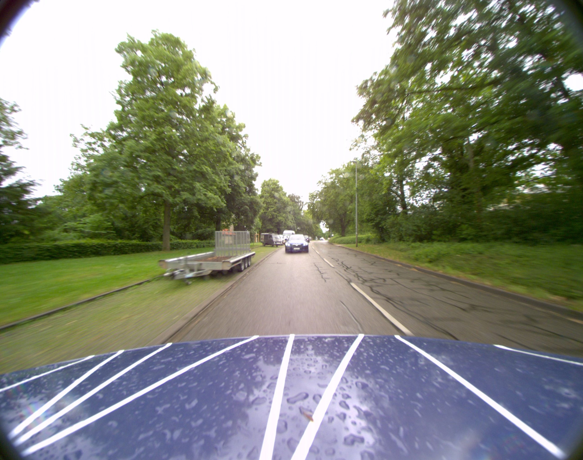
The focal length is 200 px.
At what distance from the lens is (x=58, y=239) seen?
1506cm

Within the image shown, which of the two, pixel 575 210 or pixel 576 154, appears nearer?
pixel 576 154

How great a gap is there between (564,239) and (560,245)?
30 cm

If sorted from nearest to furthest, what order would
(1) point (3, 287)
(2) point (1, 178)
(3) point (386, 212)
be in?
(1) point (3, 287)
(2) point (1, 178)
(3) point (386, 212)

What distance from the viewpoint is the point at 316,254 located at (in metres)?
15.2

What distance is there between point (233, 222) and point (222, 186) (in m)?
11.6

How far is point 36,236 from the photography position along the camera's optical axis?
14.5m

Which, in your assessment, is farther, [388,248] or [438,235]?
[388,248]

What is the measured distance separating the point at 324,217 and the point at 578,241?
2723 cm

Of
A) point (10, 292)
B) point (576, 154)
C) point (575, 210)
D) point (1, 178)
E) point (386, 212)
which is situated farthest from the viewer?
point (386, 212)

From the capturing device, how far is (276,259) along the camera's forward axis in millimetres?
12693

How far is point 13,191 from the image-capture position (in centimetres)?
1120

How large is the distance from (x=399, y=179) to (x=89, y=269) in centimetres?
2064

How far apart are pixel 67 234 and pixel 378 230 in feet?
87.2

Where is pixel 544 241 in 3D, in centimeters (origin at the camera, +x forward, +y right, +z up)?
(777, 956, -35)

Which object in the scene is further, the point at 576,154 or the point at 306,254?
the point at 306,254

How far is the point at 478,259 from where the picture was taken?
731 centimetres

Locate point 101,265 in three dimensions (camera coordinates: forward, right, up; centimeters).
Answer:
(915, -854, -149)

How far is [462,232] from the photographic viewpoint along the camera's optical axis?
12243mm

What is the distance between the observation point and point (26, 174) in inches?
450

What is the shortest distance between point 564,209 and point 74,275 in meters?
16.9

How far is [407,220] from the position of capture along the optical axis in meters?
15.3

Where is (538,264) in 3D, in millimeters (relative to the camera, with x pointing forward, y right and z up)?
(6022, 7226, -947)
